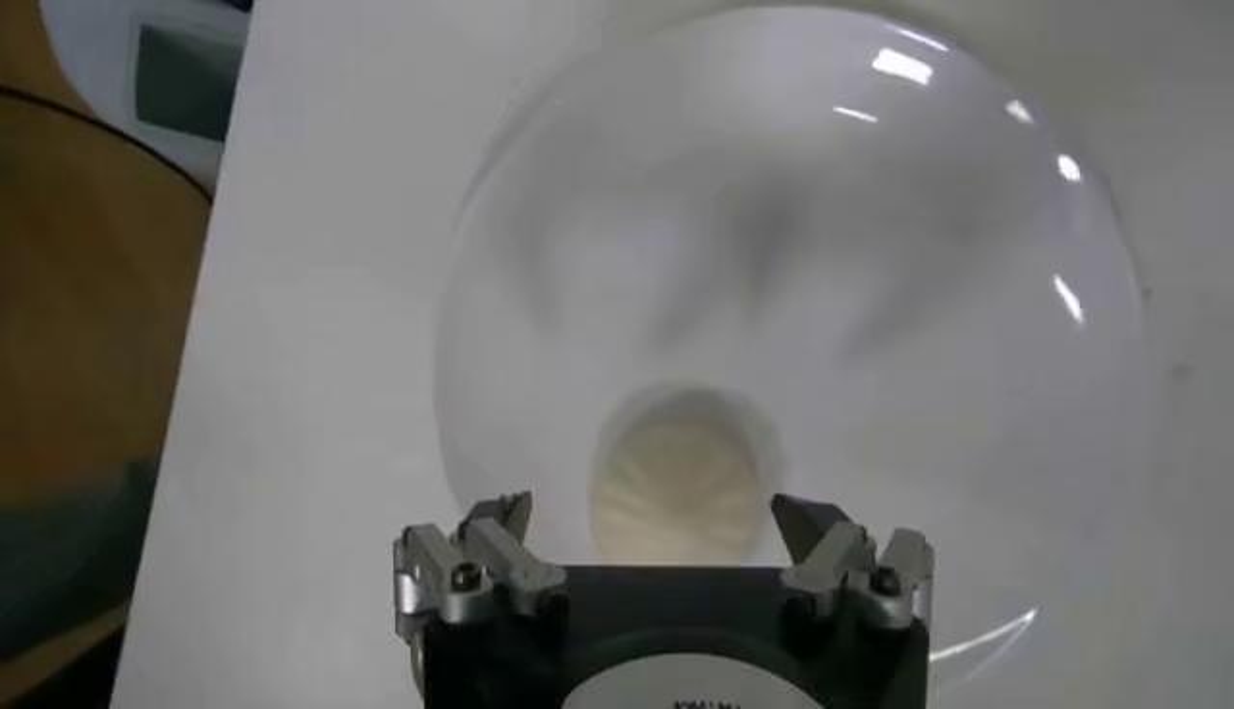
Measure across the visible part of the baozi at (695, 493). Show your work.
Real span ≈ 7.6 cm
Edge pixels: (592, 493), (758, 493)
Apparent span = 758 − 592 = 166 px
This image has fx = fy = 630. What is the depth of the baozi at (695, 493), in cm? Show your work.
Distance from the camera = focal length × real span ÷ apparent span = 630 × 7.6 ÷ 166 = 28.8 cm
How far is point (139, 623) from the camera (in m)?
0.319
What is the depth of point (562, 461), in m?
0.301
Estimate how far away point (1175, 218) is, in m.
0.293
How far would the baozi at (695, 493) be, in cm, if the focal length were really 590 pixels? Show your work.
Distance from the camera = focal length × real span ÷ apparent span = 590 × 7.6 ÷ 166 = 27.0 cm
